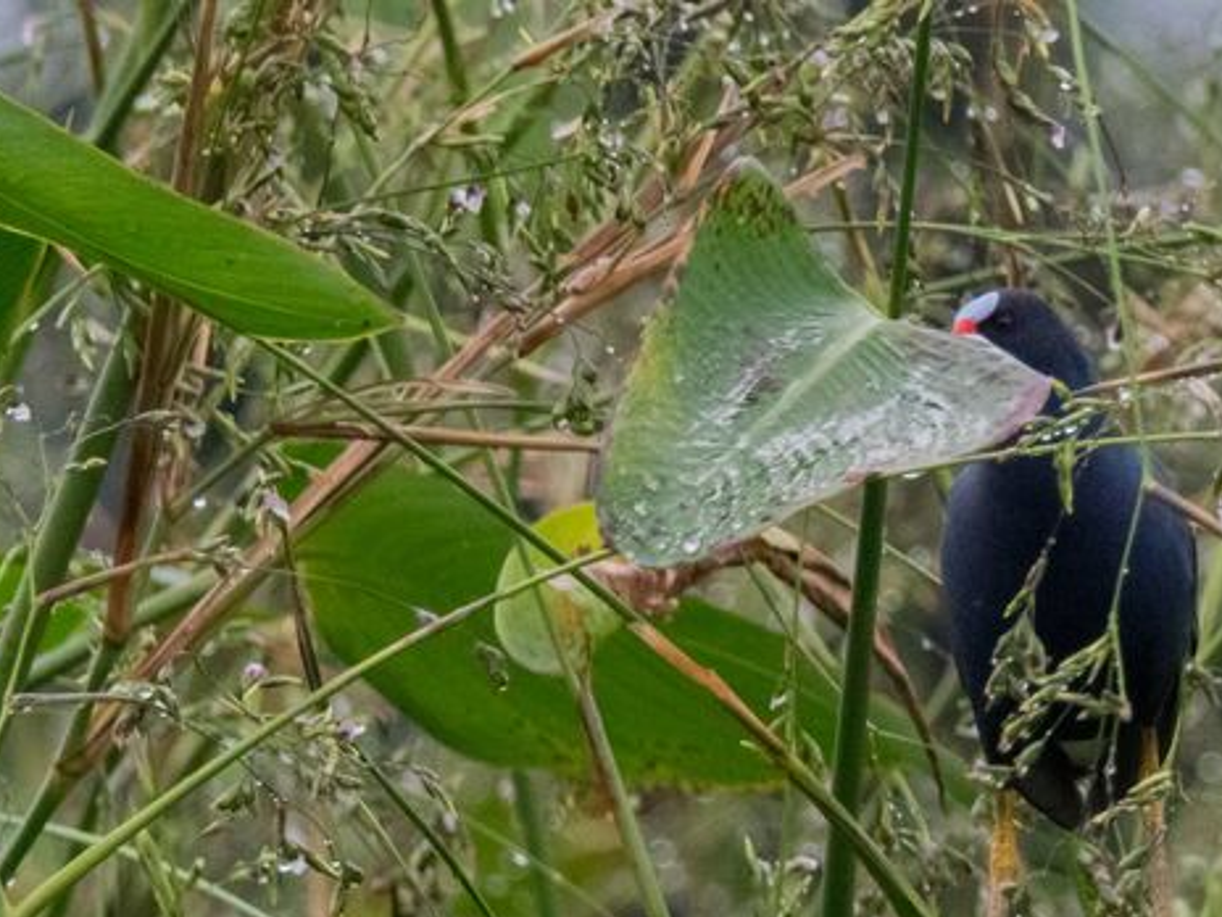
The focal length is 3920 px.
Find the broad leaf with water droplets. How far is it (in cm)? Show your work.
Location: (786, 391)
Endpoints: (612, 438), (996, 349)
Apparent size = √((996 - 612)² + (438 - 349)²) = 394 px
True size ≈ 12.8 cm
Depth = focal length · true size / apparent size = 3920 · 12.8 / 394 = 127.4 cm
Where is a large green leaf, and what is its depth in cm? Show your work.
Location: (506, 696)
Endpoints: (301, 559), (896, 754)
Apparent size = √((896 - 301)² + (754 - 559)²) = 626 px
True size ≈ 29.2 cm
Depth = focal length · true size / apparent size = 3920 · 29.2 / 626 = 182.8 cm
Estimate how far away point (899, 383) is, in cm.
127.8
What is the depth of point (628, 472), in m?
1.239
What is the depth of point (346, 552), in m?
1.776
